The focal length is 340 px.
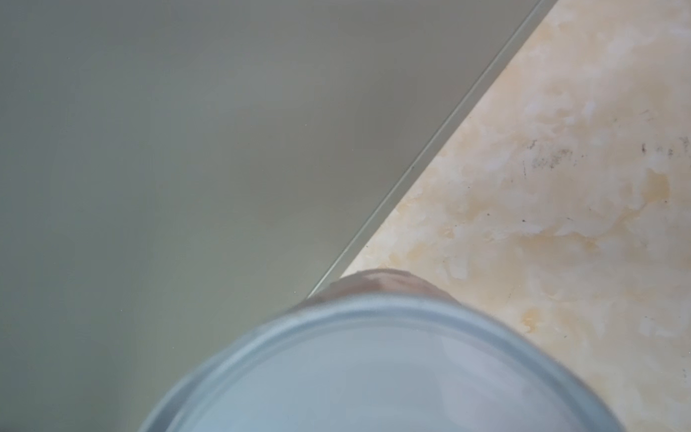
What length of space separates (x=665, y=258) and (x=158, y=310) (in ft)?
0.934

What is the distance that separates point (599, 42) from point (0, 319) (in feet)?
1.166

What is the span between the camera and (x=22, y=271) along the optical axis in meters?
0.120

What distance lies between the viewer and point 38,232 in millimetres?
116

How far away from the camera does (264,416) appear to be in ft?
0.254

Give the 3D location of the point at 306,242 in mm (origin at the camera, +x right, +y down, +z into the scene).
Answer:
(-24, 15, 221)

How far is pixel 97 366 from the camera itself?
0.550 feet

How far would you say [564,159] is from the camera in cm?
22.2

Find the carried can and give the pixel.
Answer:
(382, 417)

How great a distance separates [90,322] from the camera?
0.150m

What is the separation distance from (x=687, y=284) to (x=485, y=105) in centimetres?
17.1

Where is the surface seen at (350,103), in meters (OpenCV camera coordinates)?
(0.003, -0.054, 0.170)

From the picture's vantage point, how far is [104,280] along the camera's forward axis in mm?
142

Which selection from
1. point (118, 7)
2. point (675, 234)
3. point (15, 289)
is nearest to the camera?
point (118, 7)

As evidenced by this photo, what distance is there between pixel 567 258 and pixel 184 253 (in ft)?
0.740

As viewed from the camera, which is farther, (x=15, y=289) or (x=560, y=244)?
(x=560, y=244)

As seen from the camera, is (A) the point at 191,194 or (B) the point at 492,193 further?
(B) the point at 492,193

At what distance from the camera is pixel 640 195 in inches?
7.76
